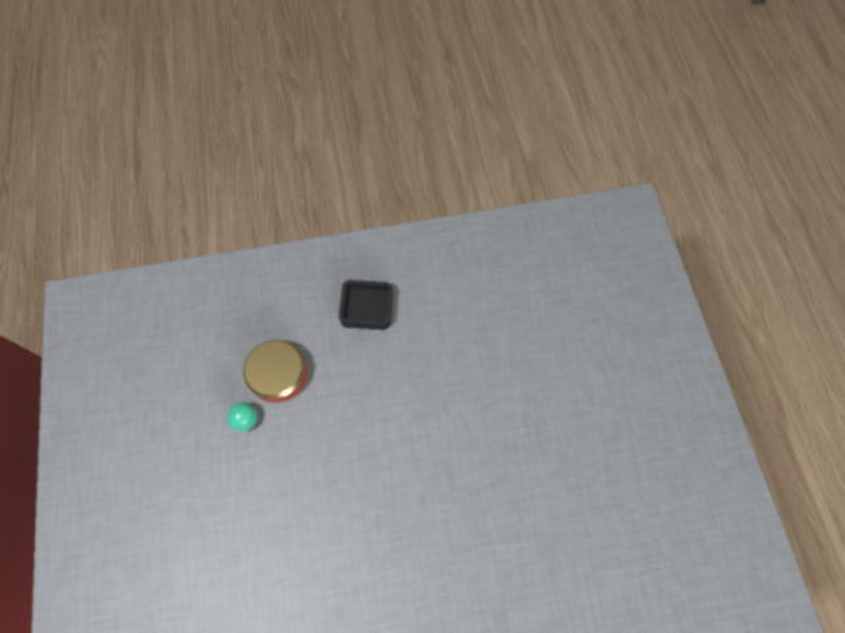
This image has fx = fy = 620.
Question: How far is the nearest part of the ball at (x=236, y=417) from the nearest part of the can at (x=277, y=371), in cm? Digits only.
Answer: 1.4

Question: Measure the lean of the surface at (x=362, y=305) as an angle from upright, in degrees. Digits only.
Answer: 90

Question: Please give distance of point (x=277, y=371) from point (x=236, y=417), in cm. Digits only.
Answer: 8.1

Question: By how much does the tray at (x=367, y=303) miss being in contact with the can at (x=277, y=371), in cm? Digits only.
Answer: 7.3

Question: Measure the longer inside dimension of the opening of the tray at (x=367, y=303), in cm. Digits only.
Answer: 6.3

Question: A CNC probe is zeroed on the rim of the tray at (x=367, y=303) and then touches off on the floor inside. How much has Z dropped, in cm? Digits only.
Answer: 1.6

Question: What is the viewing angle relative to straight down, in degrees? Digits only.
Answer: 21

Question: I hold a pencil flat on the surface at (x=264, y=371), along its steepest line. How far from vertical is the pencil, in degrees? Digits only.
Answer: 90

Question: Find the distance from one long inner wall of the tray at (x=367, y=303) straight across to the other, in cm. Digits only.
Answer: 5.6

